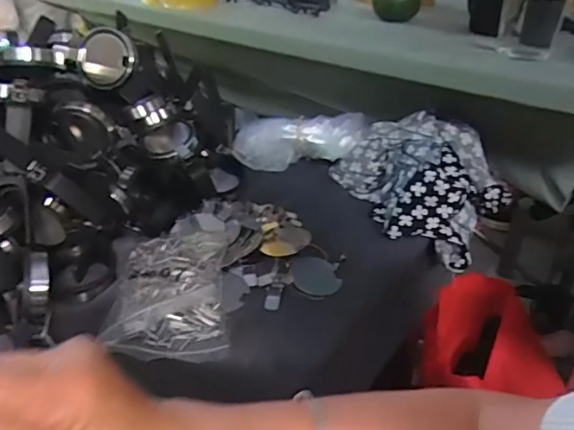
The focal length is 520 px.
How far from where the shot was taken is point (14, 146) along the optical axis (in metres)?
0.500

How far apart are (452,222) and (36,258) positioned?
471mm

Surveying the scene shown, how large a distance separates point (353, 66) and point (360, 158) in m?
0.119

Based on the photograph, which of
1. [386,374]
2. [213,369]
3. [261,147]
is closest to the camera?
[213,369]

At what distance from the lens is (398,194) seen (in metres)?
0.624

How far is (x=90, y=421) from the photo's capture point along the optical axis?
0.803 feet

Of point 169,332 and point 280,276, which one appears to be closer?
point 169,332

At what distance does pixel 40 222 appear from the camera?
56.0cm

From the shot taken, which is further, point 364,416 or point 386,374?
point 386,374

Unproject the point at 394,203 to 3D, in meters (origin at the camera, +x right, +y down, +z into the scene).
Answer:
(0.130, -0.014, 0.628)

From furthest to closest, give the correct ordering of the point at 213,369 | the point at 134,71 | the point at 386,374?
the point at 386,374
the point at 134,71
the point at 213,369

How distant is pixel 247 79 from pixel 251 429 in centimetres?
71.8

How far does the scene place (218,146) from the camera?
70.7 cm

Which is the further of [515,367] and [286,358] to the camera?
[515,367]

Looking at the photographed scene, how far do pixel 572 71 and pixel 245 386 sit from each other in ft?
1.639

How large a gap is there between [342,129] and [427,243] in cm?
20.3

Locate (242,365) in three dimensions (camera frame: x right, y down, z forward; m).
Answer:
(-0.037, 0.125, 0.432)

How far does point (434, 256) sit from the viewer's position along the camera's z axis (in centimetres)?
63.4

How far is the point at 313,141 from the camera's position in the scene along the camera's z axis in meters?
0.734

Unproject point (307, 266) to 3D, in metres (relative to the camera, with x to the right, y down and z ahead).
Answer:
(0.021, 0.054, 0.547)

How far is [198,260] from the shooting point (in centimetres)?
52.4

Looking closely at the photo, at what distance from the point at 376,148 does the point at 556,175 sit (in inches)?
9.44

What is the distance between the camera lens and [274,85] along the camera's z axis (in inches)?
34.73
